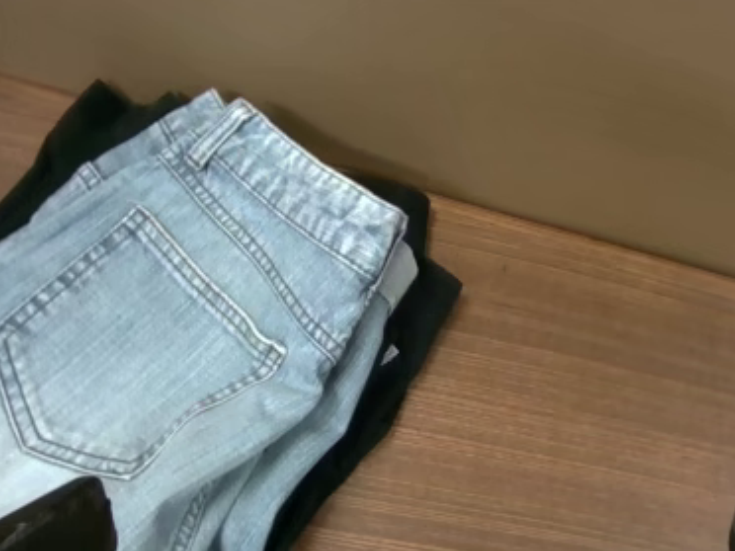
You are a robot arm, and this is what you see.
The black garment seen at (x=396, y=340) has a depth from the camera of 16 inches.
Looking at the point at (x=451, y=162) and the point at (x=637, y=70), the one further back is the point at (x=451, y=162).
In this image, the depth of the pale denim shorts seen at (x=170, y=322) is roughly 15 inches.
From the pale denim shorts seen at (x=170, y=322) to the point at (x=129, y=0) it is 8 inches.
